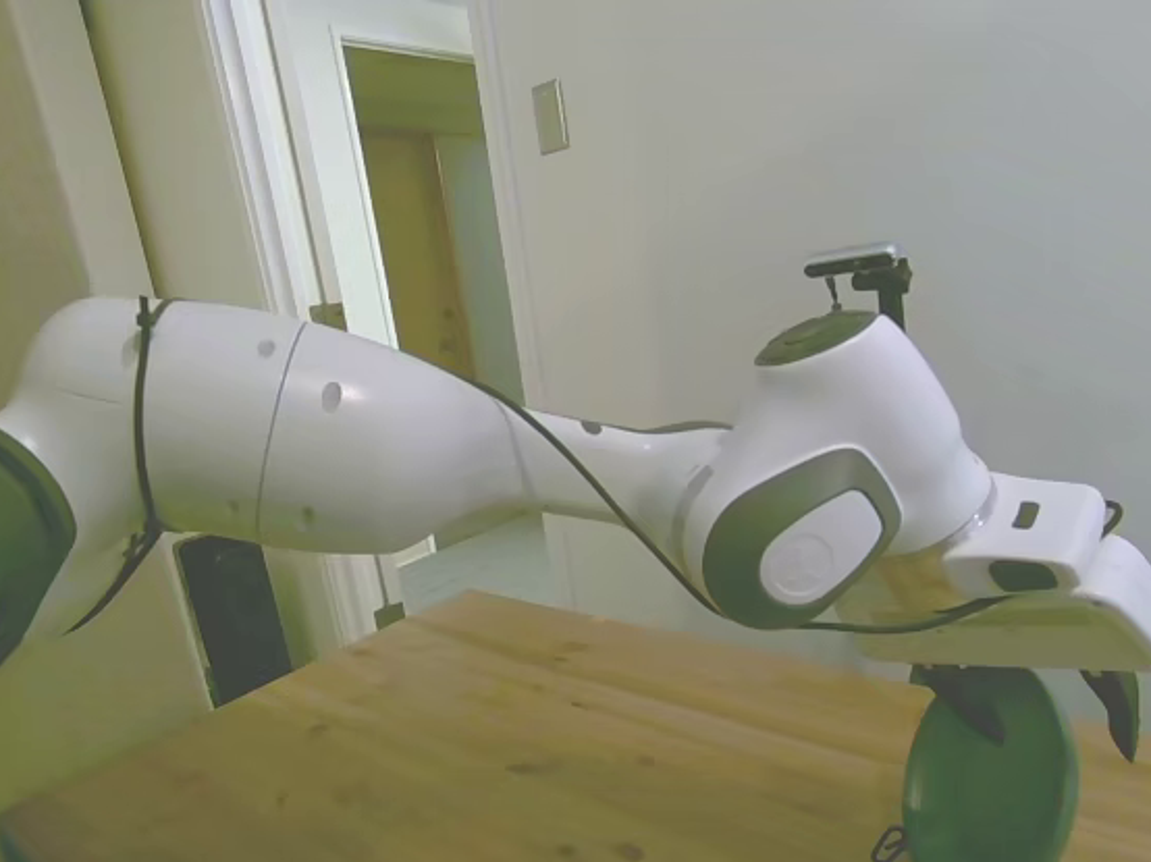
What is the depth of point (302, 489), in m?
0.354
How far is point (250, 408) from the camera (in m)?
0.346
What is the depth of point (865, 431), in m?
0.424
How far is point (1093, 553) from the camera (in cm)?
42.2
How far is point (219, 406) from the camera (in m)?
0.343
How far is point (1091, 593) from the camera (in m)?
0.426
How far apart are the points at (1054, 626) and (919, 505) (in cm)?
11.3
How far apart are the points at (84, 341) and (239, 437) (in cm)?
7.4
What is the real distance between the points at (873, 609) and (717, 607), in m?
0.171
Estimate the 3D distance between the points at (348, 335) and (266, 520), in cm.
9.2
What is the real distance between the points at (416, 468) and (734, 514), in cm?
16.1
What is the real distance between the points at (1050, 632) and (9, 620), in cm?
51.1
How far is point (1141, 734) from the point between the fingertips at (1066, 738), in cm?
5.0
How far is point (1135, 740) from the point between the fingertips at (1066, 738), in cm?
5.5
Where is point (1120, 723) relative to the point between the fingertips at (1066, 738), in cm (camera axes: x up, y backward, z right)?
2.5, 5.6, 0.0
